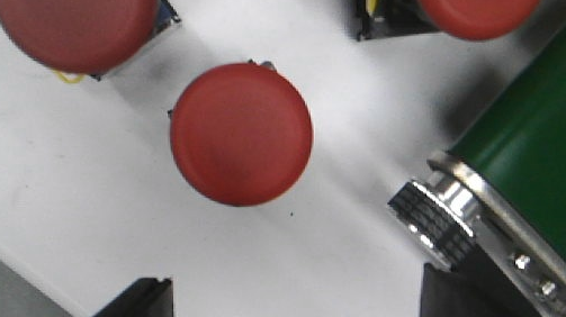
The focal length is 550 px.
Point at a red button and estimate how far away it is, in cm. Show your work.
Pixel: (242, 133)
Endpoints: (171, 134), (312, 134)
Size in pixels = 312 - 171 = 141 px
Physical size ≈ 3.8 cm
Distance = focal length × physical size / size in pixels = 550 × 3.8 / 141 = 14.8 cm
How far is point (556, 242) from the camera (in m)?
0.175
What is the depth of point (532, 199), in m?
0.171
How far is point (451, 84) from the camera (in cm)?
23.2
